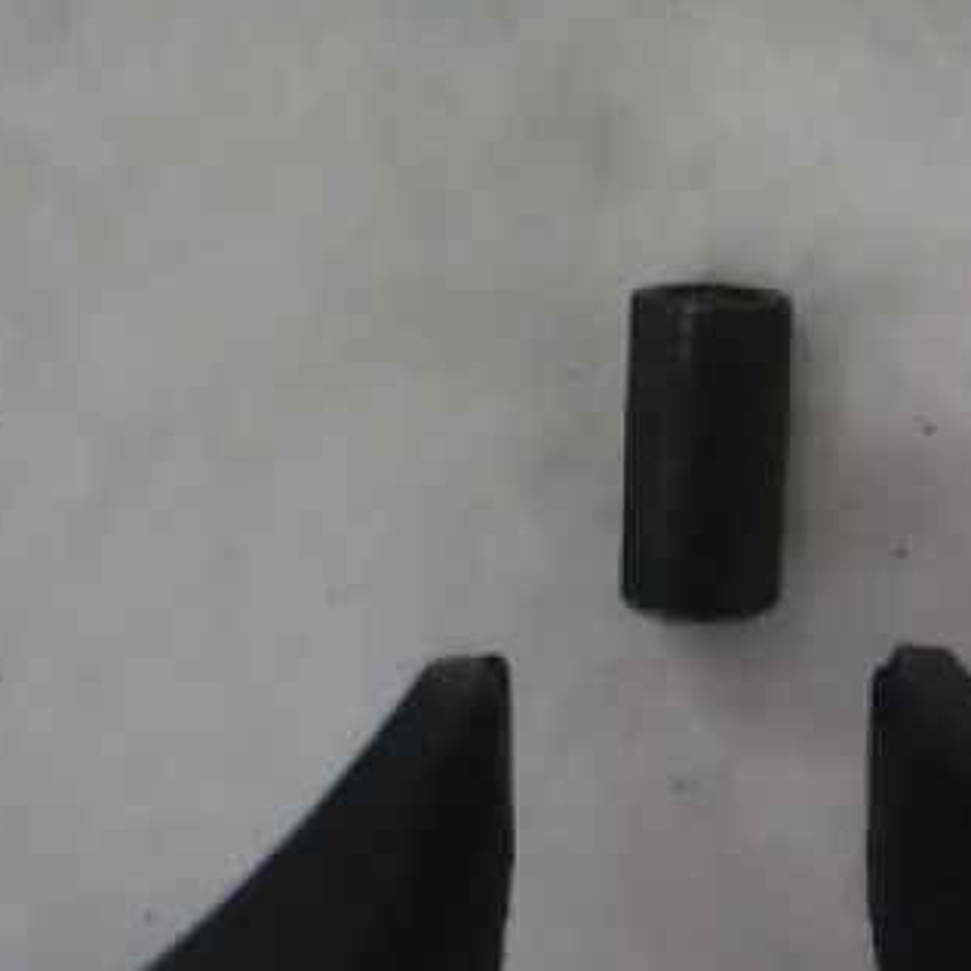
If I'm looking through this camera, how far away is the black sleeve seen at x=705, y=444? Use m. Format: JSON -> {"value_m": 0.163}
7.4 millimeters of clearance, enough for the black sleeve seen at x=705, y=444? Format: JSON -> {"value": false}
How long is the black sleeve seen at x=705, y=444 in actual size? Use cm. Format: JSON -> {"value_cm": 3.7}
